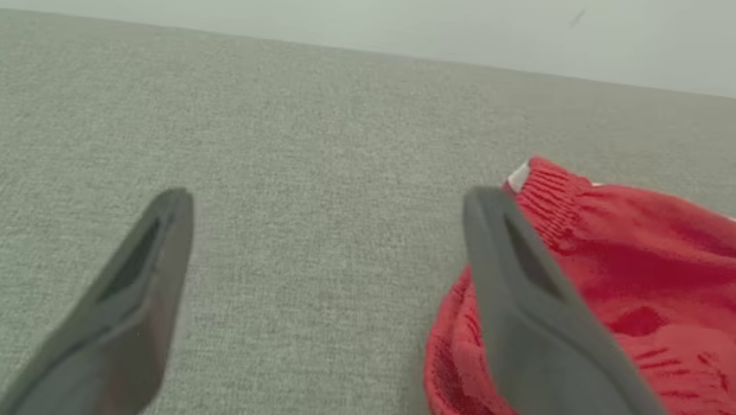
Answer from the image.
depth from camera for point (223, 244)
Roughly 25.8 cm.

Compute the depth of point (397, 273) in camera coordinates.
Roughly 26.1 cm.

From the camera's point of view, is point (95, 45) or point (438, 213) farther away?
Point (95, 45).

